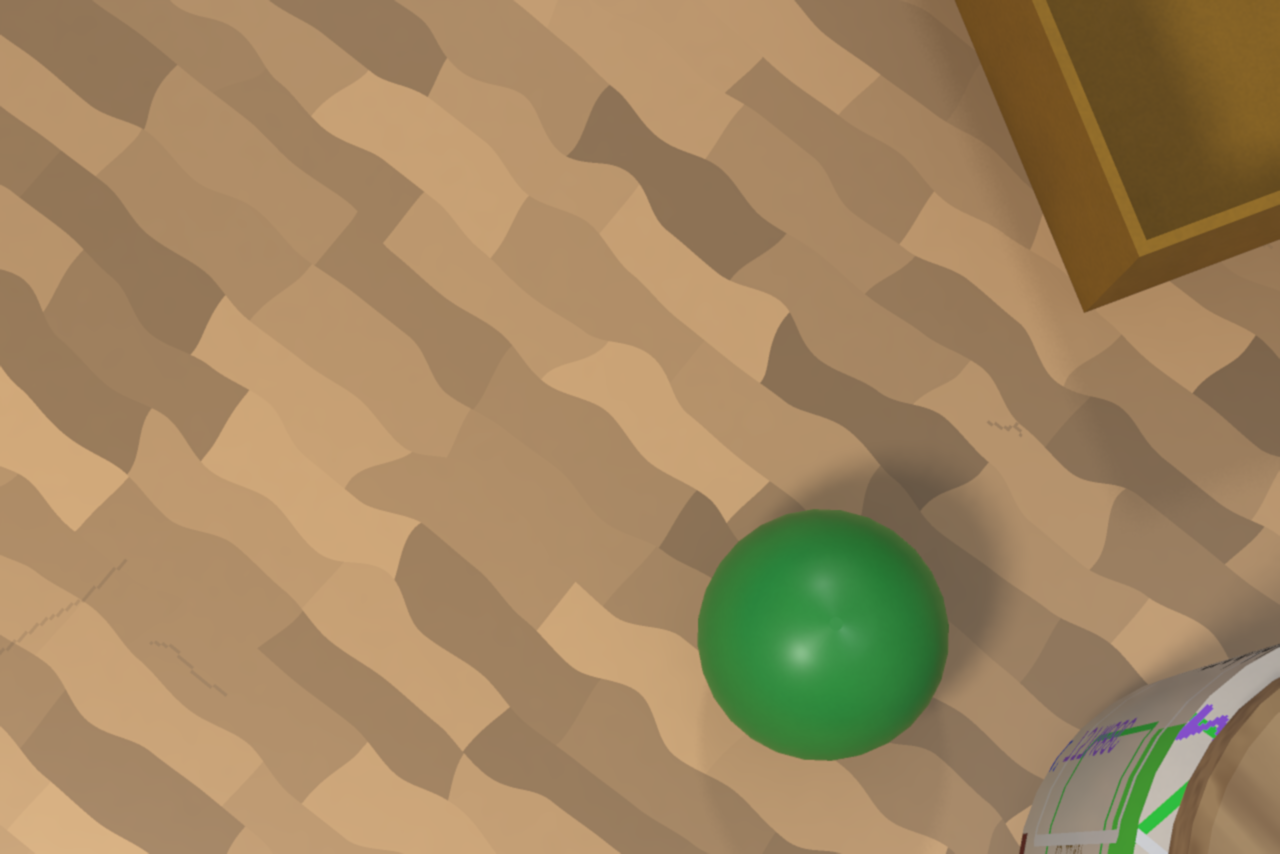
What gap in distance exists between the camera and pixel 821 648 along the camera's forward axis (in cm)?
41.9

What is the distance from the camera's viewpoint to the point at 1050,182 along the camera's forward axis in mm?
460

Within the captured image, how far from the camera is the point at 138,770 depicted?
451mm

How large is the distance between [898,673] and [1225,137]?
0.383 ft

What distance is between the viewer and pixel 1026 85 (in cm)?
45.3

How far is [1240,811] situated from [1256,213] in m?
0.119

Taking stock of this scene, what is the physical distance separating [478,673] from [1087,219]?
0.124m

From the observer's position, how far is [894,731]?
43.0 cm

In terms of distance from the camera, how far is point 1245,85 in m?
0.473

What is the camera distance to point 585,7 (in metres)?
0.475

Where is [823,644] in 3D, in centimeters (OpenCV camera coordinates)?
(2.8, 3.3, 41.9)

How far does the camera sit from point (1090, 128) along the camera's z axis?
1.407ft

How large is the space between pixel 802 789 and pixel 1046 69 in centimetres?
12.3

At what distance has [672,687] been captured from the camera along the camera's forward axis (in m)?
0.457

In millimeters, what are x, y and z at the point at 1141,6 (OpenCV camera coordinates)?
(86, -72, 475)

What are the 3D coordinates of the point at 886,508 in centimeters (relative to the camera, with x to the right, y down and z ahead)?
(4.1, 1.4, 46.3)

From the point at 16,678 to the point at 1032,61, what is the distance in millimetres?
193

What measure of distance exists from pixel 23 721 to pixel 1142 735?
0.599 ft
